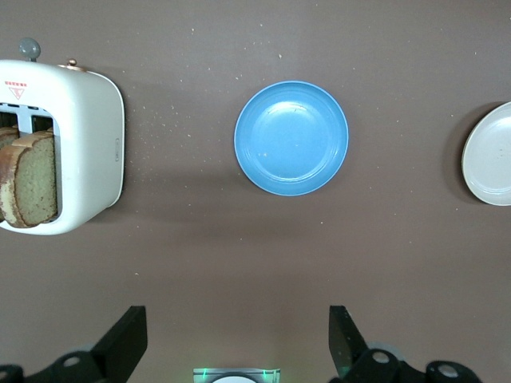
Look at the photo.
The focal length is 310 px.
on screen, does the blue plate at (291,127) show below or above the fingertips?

above

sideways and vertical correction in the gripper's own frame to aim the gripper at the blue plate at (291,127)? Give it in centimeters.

6.9 to the right and 14.8 up

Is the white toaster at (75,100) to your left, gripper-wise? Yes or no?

yes

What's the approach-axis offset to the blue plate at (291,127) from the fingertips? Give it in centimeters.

39.6

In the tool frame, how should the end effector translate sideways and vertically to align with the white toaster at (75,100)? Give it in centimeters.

21.8 to the left and 16.1 up

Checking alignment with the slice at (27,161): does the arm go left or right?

left

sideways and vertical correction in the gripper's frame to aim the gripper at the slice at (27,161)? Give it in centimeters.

24.7 to the left and 8.4 up

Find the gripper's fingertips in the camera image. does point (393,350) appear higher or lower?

lower

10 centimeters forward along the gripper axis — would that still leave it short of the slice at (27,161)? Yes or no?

yes

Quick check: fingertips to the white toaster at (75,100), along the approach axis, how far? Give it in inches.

9.1

